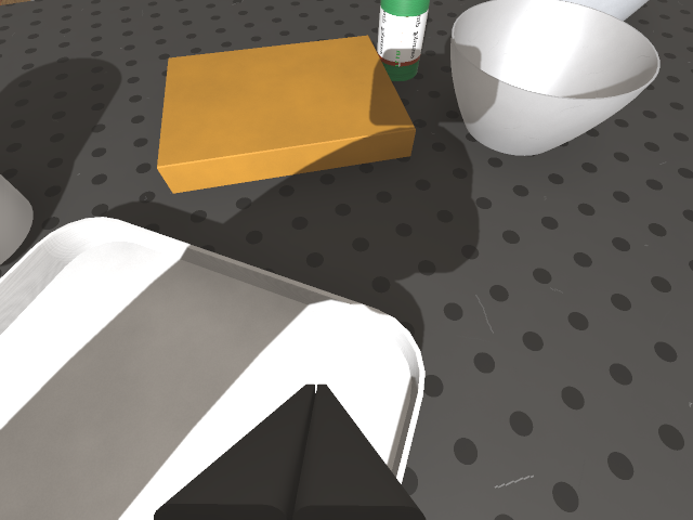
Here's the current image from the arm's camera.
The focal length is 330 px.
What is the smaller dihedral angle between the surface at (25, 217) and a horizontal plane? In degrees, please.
86°
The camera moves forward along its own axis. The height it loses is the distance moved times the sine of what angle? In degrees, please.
59°
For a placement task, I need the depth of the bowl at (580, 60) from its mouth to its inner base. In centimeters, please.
6.6 centimetres
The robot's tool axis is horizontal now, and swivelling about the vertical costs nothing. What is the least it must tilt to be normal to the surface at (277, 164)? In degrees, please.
0°
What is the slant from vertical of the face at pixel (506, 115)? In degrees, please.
19°
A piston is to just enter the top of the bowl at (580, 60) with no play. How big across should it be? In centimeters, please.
13.9 centimetres
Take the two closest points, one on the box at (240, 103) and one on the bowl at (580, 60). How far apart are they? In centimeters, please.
4.1 centimetres
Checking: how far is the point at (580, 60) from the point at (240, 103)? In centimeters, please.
28.9 centimetres
